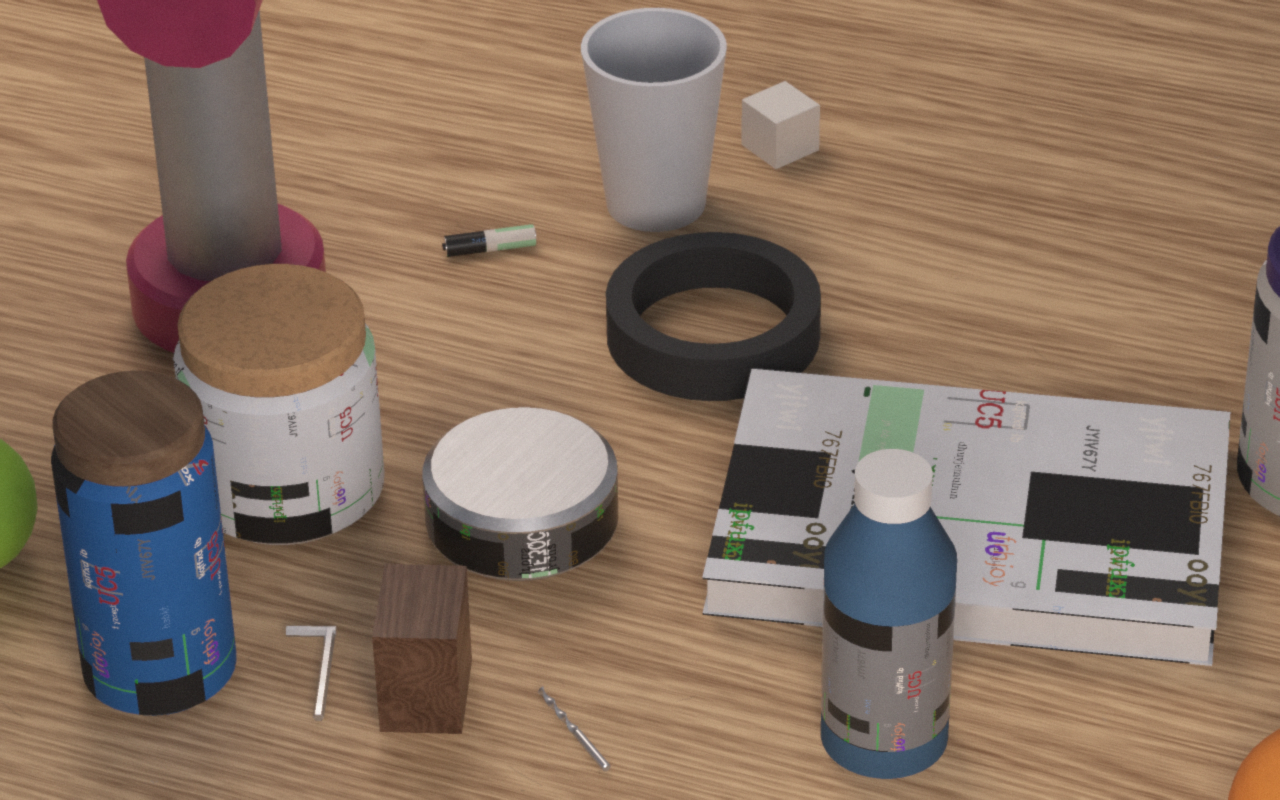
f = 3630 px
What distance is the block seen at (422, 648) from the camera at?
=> approx. 1.46 m
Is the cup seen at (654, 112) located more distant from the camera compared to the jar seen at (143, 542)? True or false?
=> true
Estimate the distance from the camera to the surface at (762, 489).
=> approx. 1.58 m
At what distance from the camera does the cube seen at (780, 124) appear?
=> approx. 1.80 m
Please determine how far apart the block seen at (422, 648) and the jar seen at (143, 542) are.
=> approx. 0.12 m
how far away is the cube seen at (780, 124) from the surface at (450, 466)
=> approx. 0.32 m
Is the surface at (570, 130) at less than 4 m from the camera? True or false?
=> true
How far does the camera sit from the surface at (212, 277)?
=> approx. 1.68 m
